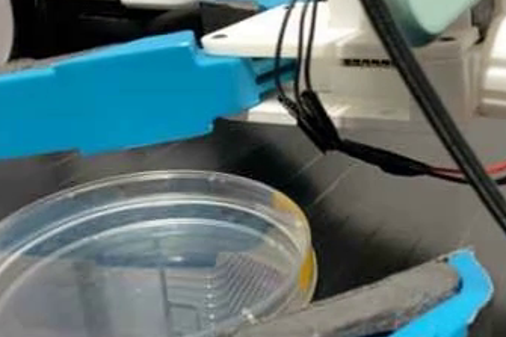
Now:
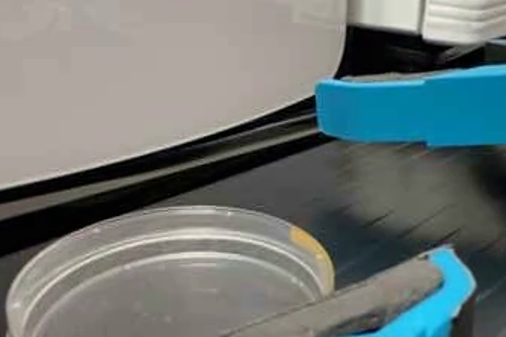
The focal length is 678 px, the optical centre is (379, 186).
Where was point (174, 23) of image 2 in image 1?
out of view
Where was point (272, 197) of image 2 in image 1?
out of view
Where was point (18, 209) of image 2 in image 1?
out of view
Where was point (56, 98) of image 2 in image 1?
out of view
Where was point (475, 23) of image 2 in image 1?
out of view
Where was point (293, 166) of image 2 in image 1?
out of view
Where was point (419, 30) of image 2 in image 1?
out of view
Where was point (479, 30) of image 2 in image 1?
out of view
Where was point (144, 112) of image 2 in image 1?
out of view
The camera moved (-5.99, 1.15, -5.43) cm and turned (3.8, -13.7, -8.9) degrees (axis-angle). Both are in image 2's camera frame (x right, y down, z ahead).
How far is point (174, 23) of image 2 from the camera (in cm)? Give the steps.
Same point in image 1: out of view, so can't triangulate
Depth by eye ≈ 30.7 cm
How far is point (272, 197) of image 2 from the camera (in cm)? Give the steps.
Same point in image 1: out of view, so can't triangulate
Depth by eye ≈ 30.1 cm
